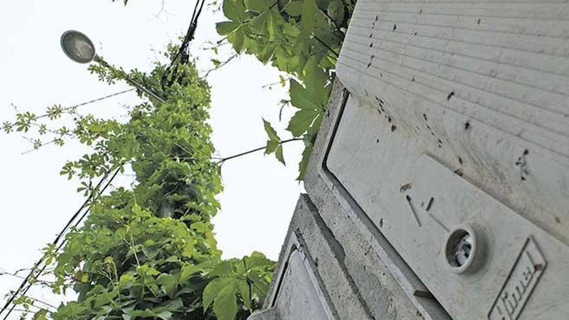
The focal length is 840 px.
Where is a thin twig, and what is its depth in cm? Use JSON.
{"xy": [253, 151], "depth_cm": 314.2}
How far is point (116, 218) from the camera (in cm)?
397.0
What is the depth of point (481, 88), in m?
1.704
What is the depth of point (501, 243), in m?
1.667
